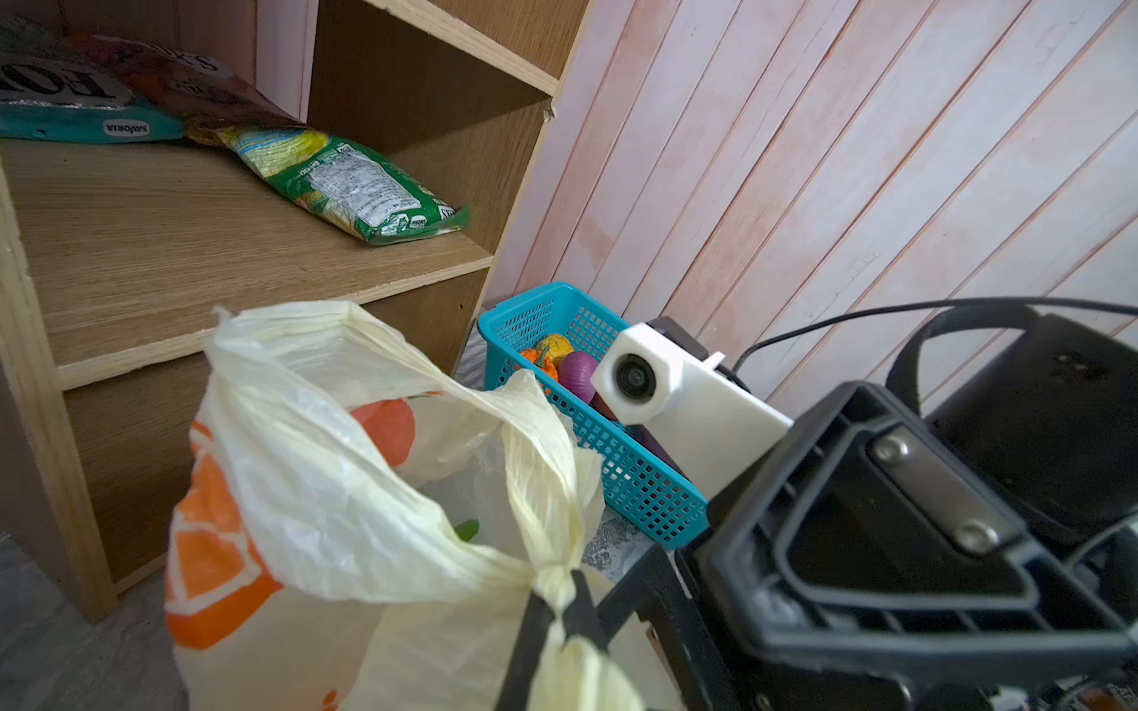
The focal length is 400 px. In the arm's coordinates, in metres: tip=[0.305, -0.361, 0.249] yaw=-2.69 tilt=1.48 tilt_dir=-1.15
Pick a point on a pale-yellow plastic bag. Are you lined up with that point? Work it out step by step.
Pale-yellow plastic bag: pixel (302, 516)
Going straight down, the gripper lands: below the picture
Error right in the picture ≈ -0.059 m
Error up in the picture ≈ 0.005 m
Picture right, in the arm's axes = (cos(yaw), sin(yaw)) = (cos(-2.69), sin(-2.69)) = (-0.900, -0.436)
Picture up, in the arm's axes = (-sin(yaw), cos(yaw)) = (0.436, -0.900)
Move = error right × picture right + error up × picture up = -0.059 × (-0.900, -0.436) + 0.005 × (0.436, -0.900) = (0.055, 0.021) m
Goal = tip + move = (0.305, -0.361) + (0.055, 0.021) = (0.360, -0.340) m
Length of the move = √(0.055² + 0.021²) = 0.059 m
Lined up (within 0.02 m)? 0.059 ≥ 0.02, so no
